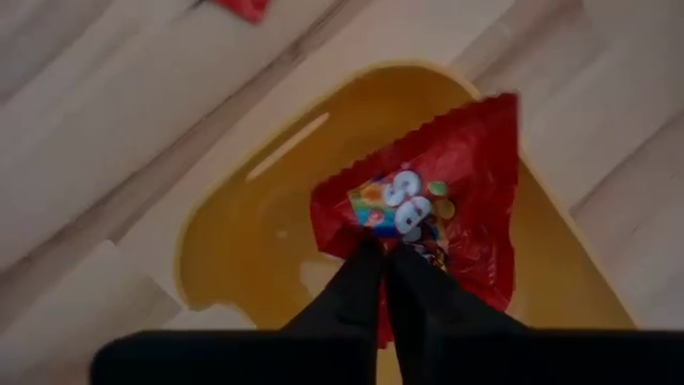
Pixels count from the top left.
Q1. Checking: how far is the surface at [470, 184] from my camera right now?
A1. 0.099 metres

Q2. I'd like the distance from the camera to the surface at [590, 120].
A2. 0.164 metres

Q3. camera to the surface at [643, 181] distance pls
A3. 0.170 metres

Q4. What is the depth value of the surface at [239, 147]?
A4. 0.151 metres

Q5. Depth of the surface at [120, 247] from the viewer?
A5. 0.150 metres

